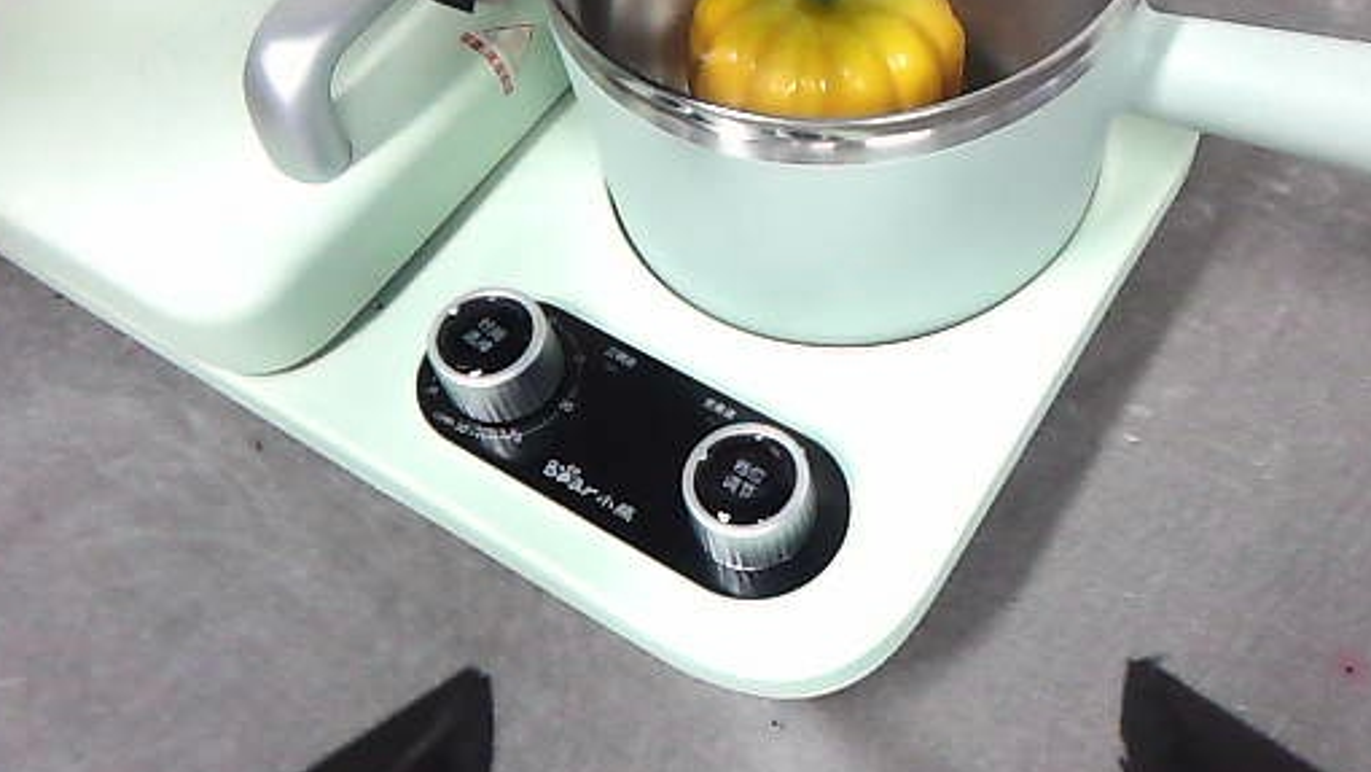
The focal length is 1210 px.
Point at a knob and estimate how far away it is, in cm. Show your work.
Location: (745, 472)
Opposite edges: (748, 423), (748, 568)
Size in the image = 568 - 423 = 145 px
Actual size ≈ 3.7 cm
Distance from the camera = focal length × actual size / size in the image = 1210 × 3.7 / 145 = 30.9 cm
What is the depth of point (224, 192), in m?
0.343
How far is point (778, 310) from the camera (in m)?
0.334
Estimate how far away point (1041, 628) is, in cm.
35.9
